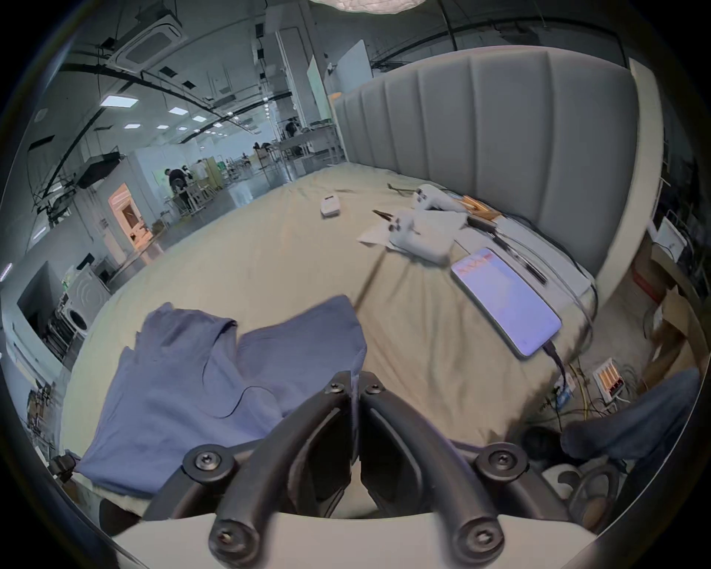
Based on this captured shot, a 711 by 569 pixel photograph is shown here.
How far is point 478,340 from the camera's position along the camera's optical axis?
20.3 centimetres

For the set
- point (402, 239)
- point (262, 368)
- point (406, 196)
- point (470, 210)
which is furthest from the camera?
point (406, 196)

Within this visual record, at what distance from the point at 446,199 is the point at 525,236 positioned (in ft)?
0.59

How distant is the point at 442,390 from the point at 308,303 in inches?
8.36

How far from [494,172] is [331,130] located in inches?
131.31

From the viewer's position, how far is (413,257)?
1.077 ft

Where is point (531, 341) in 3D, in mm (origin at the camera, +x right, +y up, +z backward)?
(198, -64, -176)

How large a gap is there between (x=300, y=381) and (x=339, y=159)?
390.3 centimetres

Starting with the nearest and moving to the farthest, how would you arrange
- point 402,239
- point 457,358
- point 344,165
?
point 457,358 → point 402,239 → point 344,165

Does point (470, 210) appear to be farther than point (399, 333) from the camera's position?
Yes

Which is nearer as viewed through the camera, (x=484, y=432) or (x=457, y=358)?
(x=484, y=432)

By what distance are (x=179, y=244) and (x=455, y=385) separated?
1.20 meters

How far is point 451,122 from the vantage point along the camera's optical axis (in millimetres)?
343

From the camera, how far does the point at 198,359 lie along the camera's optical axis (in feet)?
0.79

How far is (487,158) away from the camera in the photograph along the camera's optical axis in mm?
323

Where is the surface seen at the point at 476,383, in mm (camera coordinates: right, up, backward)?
(119, -97, -171)

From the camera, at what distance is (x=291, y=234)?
0.49m

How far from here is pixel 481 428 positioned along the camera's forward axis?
5.42 inches

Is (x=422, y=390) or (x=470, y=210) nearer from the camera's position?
(x=422, y=390)

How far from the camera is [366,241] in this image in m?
0.39

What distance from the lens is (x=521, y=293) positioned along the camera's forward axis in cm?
22.3

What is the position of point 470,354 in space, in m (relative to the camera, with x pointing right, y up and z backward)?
(0.122, -0.074, -0.194)

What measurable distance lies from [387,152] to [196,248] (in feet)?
2.58
